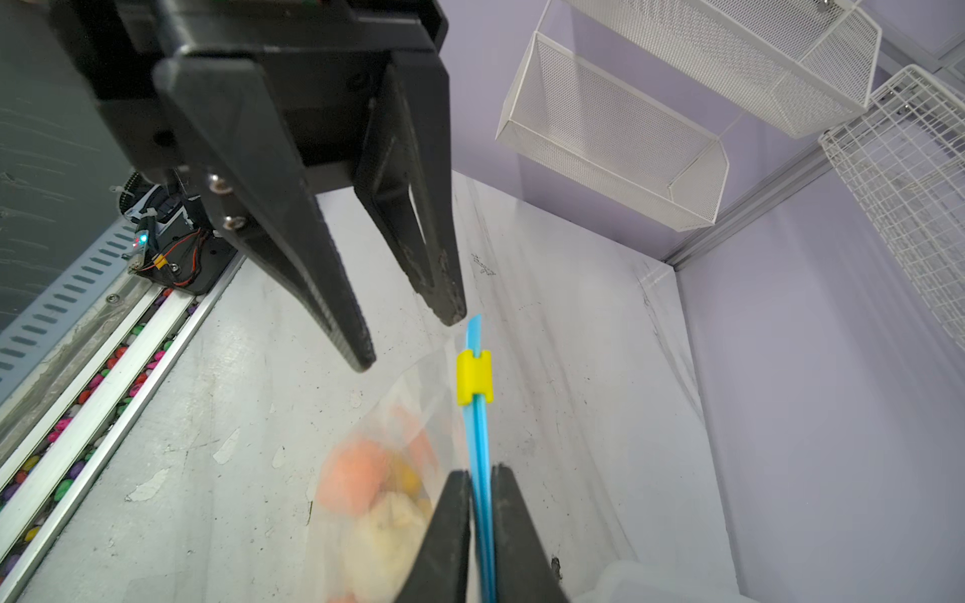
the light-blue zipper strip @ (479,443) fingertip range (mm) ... 10
